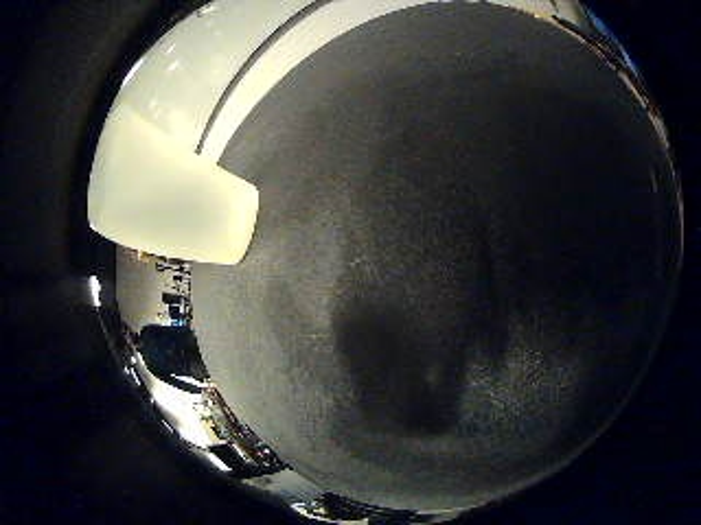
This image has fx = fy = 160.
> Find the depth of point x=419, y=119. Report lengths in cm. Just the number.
8.8
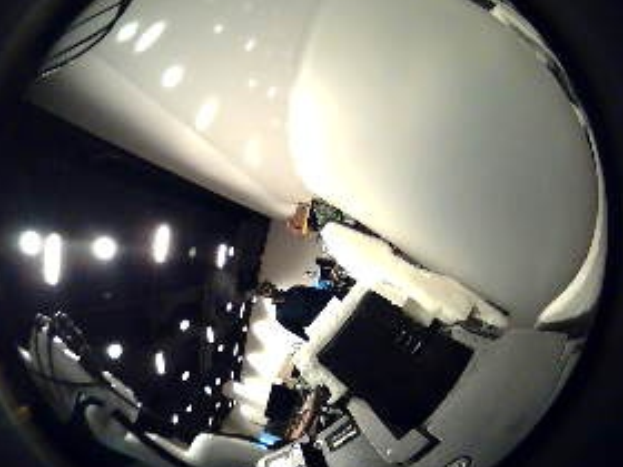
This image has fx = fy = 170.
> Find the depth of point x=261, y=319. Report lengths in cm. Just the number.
547.3
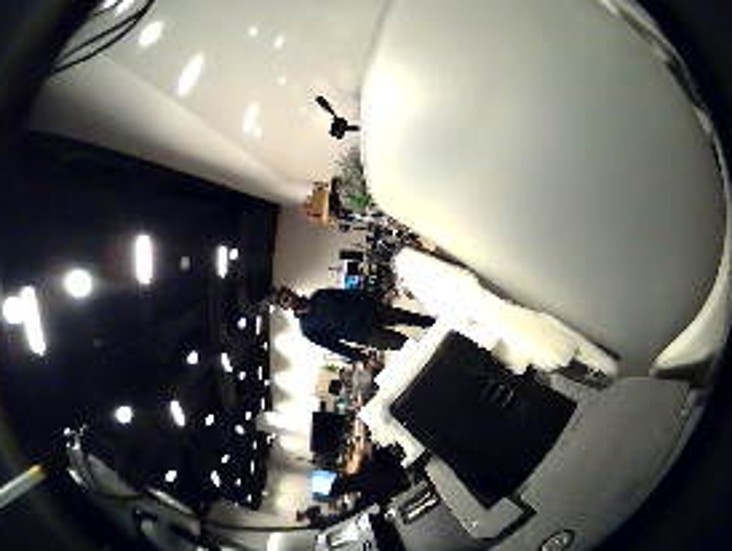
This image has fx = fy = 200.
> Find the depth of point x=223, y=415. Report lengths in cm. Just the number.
365.2
